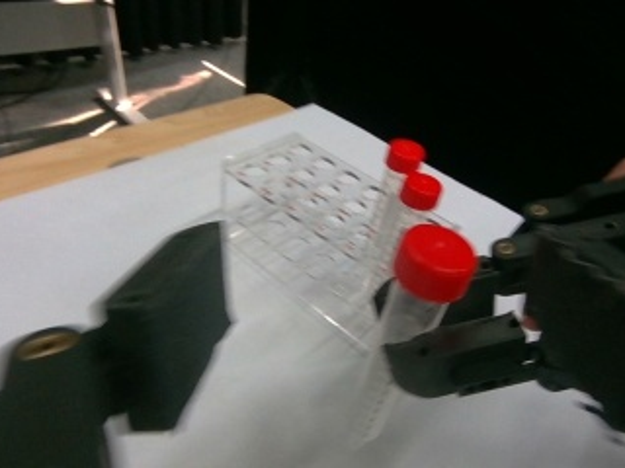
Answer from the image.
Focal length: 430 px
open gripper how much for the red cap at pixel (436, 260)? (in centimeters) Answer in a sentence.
Side to side, the width of the red cap at pixel (436, 260) is about 1.9 centimeters.
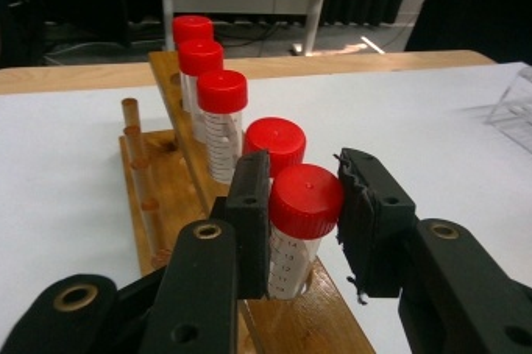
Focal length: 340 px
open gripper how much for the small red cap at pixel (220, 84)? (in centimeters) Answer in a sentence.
Side to side, the width of the small red cap at pixel (220, 84) is about 1.9 centimeters.
